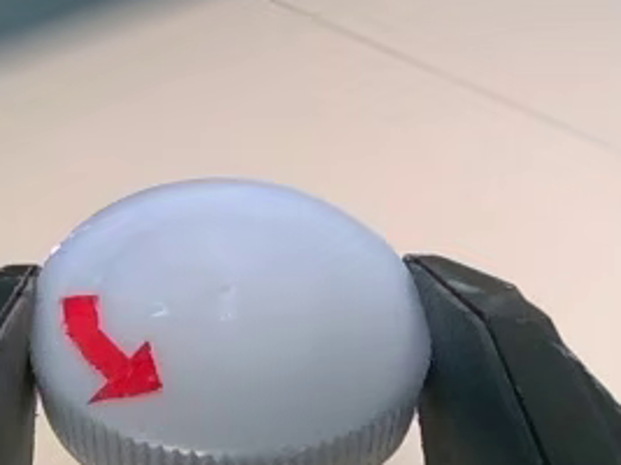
**Question:** What distance is point [203, 461] from the camera at? Give it in millimetres. Leave out the unit.
**Answer:** 100

**Question:** Say the depth of point [150, 389]. Give it in millimetres. Leave out the unit.
**Answer:** 104

**Question:** How far away from the viewer does point [491, 426] sit? Give it in millimetres. Leave out the unit.
**Answer:** 98

**Question:** camera to point [580, 421] distance pls
Give it in millimetres. Leave out the unit.
**Answer:** 92

**Question:** From where this photo was taken, how far away is point [194, 377]? Give it in millimetres. Leave out the unit.
**Answer:** 106

**Question:** Work out how far point [240, 361] is from point [150, 389]. Give it in millimetres. Leave out the unit.
**Answer:** 11

